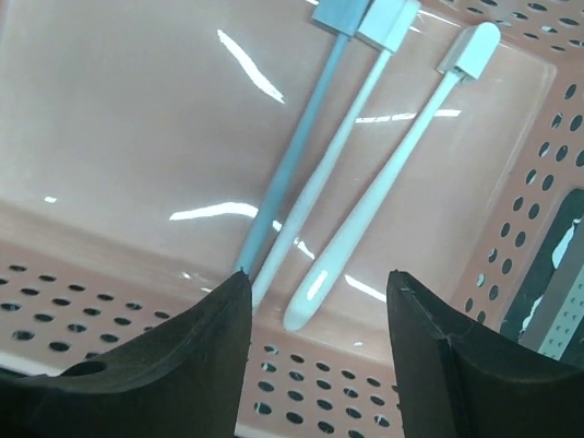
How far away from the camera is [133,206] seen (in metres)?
0.257

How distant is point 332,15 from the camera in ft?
0.725

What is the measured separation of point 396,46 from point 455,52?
2.9 cm

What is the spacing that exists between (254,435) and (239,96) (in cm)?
15.8

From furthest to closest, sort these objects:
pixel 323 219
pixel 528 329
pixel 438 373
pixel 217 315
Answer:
pixel 323 219
pixel 528 329
pixel 217 315
pixel 438 373

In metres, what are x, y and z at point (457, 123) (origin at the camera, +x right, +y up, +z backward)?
(0.087, 0.050, -0.242)

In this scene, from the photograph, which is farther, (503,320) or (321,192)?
(321,192)

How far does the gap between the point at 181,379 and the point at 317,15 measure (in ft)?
0.633

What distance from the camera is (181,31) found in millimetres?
235

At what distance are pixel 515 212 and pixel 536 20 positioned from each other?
91mm

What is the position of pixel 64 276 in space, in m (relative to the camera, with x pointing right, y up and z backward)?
(-0.116, -0.030, -0.250)

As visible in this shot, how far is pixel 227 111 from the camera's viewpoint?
9.60 inches

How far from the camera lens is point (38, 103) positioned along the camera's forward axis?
245 mm

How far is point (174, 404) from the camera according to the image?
7.0 cm

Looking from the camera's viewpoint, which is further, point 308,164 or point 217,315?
point 308,164

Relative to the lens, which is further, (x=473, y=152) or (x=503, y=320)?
(x=473, y=152)

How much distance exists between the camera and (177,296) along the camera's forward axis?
268 millimetres

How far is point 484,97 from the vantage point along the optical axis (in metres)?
0.238

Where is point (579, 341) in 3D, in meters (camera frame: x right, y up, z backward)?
(0.176, -0.075, -0.275)

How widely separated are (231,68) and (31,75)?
0.324ft

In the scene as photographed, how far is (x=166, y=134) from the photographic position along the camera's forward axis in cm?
24.7

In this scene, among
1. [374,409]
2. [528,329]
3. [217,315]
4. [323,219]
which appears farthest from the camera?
[323,219]
